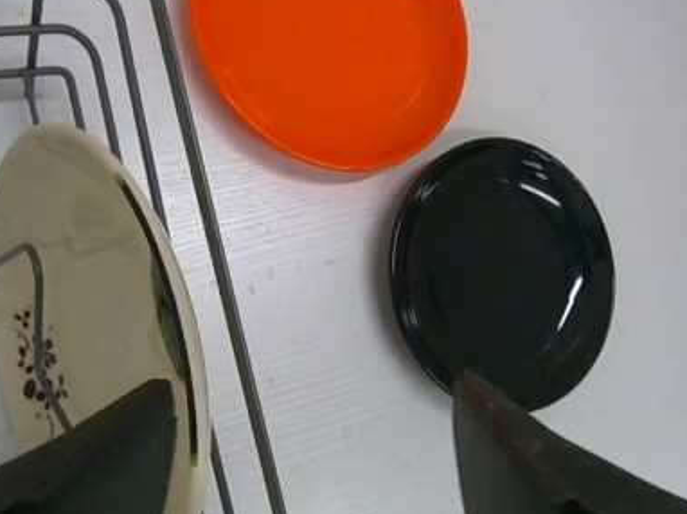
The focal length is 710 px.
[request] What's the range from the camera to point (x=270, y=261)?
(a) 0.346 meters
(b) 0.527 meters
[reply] (a) 0.346 meters
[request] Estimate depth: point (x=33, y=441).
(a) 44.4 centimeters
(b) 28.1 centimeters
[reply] (b) 28.1 centimeters
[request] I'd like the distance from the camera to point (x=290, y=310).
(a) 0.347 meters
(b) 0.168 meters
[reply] (a) 0.347 meters
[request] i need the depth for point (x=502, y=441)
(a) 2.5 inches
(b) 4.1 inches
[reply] (b) 4.1 inches
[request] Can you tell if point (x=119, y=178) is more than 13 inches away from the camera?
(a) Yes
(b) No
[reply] (b) No
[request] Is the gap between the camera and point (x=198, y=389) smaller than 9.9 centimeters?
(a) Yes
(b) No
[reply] (b) No
